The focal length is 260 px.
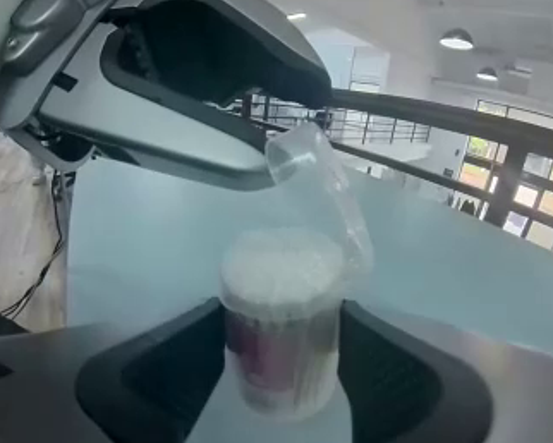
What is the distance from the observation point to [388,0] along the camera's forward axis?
341.1cm

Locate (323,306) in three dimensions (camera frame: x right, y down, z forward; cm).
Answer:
(1.5, 2.8, 8.4)

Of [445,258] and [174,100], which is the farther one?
[445,258]

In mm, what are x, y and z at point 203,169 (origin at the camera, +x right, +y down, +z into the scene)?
(-23, -16, 78)

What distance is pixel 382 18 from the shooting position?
12.055 ft

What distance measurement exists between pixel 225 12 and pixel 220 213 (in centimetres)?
43.5

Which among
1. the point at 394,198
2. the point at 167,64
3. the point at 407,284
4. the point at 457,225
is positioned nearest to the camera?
the point at 167,64

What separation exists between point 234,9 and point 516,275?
58.3 cm

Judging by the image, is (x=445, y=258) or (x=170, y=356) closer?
(x=170, y=356)

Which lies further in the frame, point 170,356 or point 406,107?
point 406,107

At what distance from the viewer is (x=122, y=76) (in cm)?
7.5

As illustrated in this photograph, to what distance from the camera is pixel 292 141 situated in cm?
8.1

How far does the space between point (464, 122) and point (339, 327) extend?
2.710 feet

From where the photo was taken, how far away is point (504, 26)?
2.839m

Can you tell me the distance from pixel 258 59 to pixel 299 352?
117mm

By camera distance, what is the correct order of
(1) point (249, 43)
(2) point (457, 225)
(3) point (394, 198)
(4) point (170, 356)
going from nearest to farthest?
(4) point (170, 356) → (1) point (249, 43) → (2) point (457, 225) → (3) point (394, 198)

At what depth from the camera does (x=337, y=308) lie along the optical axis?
87 millimetres

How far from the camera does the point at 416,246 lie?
18.17 inches

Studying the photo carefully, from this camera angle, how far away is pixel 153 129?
0.074 m

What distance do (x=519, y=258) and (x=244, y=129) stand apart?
63.7 centimetres

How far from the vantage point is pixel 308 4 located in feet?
10.645

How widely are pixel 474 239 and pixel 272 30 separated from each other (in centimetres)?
61.1

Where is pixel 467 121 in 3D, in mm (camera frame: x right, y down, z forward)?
(570, -278, 618)
